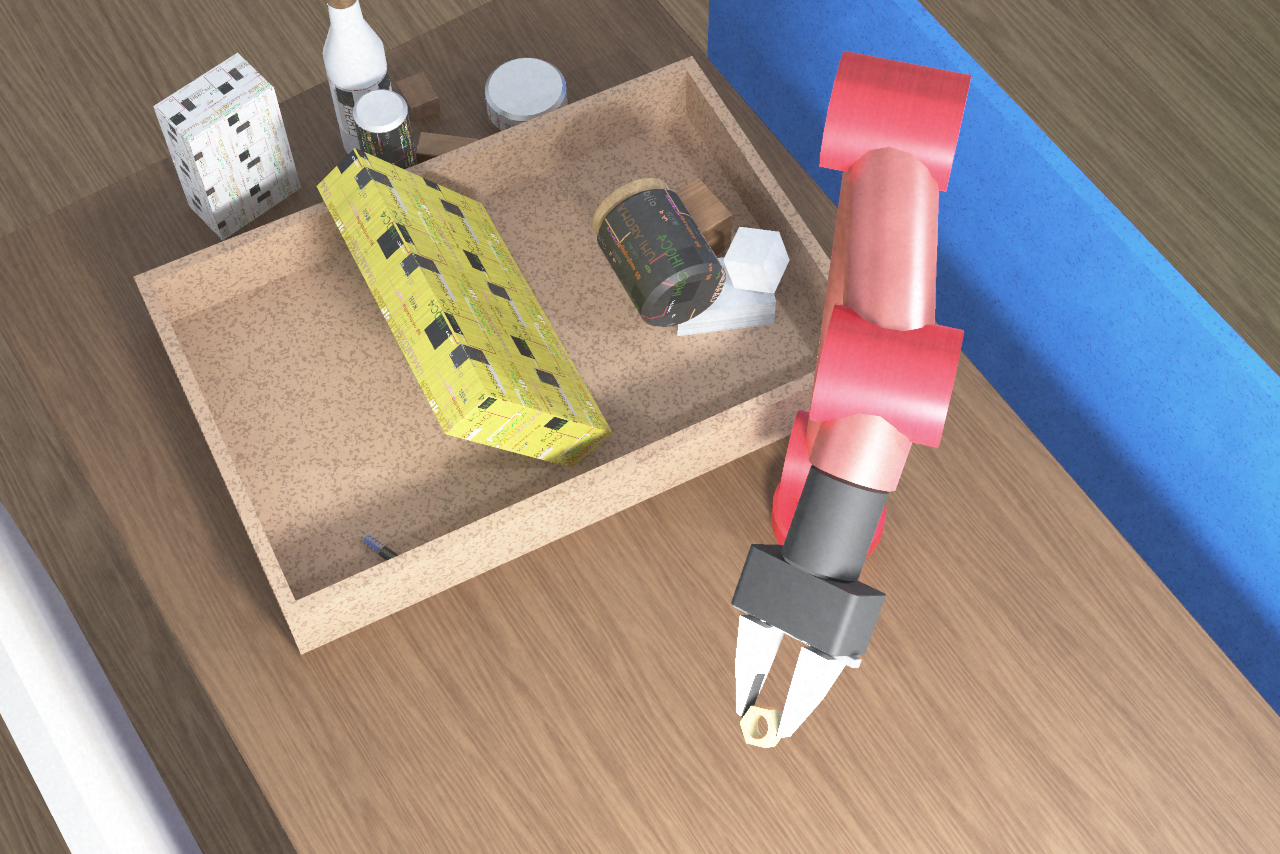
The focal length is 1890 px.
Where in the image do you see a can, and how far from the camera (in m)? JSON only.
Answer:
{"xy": [523, 91], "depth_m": 1.960}

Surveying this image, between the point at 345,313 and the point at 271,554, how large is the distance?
12.17 inches

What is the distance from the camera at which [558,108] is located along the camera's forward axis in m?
1.96

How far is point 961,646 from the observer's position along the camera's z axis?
1684 mm

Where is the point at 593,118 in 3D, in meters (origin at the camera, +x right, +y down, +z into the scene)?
(-0.047, -0.313, 1.914)

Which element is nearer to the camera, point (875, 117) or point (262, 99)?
point (875, 117)

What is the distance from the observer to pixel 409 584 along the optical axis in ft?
5.49

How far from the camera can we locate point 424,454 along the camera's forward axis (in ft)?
5.85

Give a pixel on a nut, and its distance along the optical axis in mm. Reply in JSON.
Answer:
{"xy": [752, 725], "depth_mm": 1281}

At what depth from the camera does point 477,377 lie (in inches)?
63.30

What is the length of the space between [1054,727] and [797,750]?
0.23 m

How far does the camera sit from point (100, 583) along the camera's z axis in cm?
251.7

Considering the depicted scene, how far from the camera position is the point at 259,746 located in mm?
1644

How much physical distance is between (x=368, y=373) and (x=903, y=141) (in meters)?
0.76

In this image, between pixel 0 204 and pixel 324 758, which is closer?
pixel 324 758

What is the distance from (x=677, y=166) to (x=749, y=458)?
34.9 centimetres

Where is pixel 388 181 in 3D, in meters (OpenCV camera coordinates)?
(-0.232, -0.226, 1.740)

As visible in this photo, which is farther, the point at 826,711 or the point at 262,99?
the point at 262,99

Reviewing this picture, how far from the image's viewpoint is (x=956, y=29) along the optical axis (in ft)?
9.79
